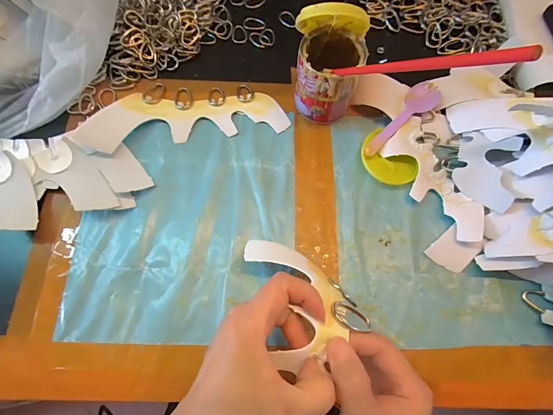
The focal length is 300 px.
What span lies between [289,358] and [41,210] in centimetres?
28.4

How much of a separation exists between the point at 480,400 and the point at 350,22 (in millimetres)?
358

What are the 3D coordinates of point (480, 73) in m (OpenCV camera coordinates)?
(0.235, -0.154, 0.344)

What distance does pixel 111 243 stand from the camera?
0.290 meters

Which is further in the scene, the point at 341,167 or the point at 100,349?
the point at 341,167

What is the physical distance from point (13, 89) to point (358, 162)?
395mm

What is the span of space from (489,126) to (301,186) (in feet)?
0.665

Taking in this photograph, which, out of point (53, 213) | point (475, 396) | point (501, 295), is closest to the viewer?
point (475, 396)

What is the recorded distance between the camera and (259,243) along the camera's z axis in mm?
289

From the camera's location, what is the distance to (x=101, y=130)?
0.316 meters

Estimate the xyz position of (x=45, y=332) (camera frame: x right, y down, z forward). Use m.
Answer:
(-0.205, 0.111, 0.264)

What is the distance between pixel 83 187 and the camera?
29.9 cm

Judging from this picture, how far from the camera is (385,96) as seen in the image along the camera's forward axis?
1.095ft

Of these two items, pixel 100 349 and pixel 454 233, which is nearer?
pixel 100 349

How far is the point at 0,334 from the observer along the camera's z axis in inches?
10.44

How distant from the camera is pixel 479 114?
316 mm

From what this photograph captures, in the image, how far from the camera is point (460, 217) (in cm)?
29.0

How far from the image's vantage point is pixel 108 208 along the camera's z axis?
294 mm

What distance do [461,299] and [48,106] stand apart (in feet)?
1.477

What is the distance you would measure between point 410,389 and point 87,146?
0.357 meters

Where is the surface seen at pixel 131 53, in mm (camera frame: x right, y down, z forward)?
(-170, -180, 355)

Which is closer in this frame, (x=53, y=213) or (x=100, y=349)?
(x=100, y=349)

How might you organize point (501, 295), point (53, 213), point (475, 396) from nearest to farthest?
point (475, 396), point (501, 295), point (53, 213)
